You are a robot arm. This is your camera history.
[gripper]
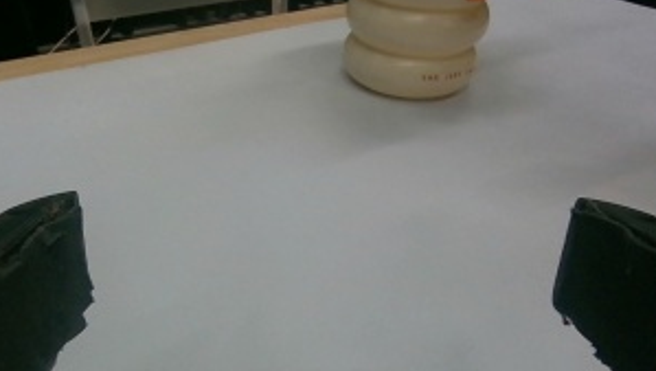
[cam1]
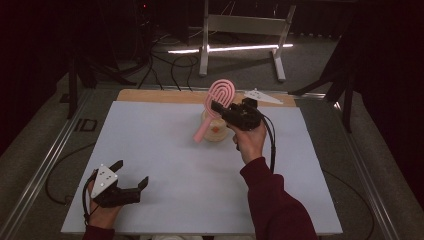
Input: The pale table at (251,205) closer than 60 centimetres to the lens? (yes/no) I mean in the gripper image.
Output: Yes
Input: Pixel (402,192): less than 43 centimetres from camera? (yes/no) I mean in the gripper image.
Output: Yes
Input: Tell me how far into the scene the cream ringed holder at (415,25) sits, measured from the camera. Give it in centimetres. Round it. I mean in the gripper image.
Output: 33
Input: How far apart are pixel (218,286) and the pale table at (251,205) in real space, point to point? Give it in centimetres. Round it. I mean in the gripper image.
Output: 6
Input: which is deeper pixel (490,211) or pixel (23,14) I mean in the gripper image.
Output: pixel (23,14)
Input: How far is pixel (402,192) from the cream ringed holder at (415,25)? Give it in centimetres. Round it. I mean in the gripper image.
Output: 12
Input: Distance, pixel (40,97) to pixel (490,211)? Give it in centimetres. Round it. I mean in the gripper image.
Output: 32
